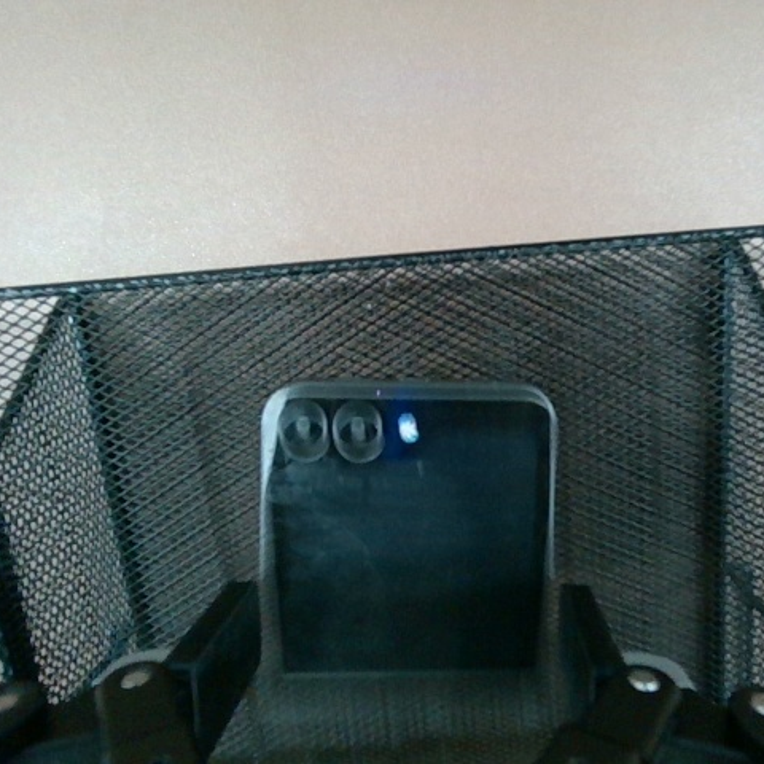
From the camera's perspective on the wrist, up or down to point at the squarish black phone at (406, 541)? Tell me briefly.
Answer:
Up in the wrist-cam view.
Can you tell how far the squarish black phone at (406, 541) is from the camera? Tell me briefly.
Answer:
It's about 15 centimetres away.
